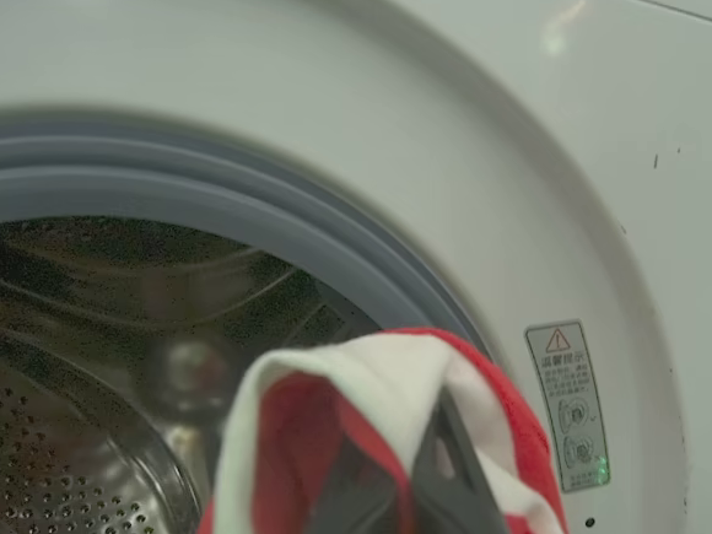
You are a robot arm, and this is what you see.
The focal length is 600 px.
Next: the steel drum at (42,417) or point (678,376), which is closer to the camera?
point (678,376)
Let me check the distance from the steel drum at (42,417) to point (678,376). Use mm.
466mm
Looking at this photo, what's the depth of point (239,227) in mm?
202mm
At what distance from the camera does point (224,149) appear in mm?
196mm
Which is further off, point (686,442) or point (281,204)?
point (686,442)
